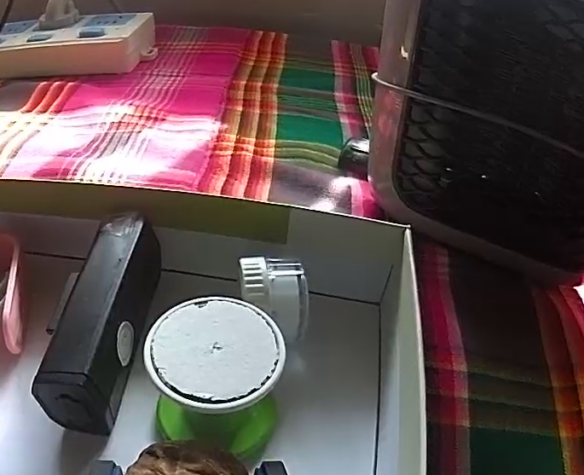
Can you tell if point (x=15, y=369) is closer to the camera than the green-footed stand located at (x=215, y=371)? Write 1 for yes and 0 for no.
0

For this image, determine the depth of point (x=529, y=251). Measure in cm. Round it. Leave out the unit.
19

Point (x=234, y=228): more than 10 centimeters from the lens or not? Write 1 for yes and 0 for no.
1

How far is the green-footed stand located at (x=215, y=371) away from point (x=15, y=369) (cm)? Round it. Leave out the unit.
7

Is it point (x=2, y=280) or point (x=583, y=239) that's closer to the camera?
point (x=2, y=280)

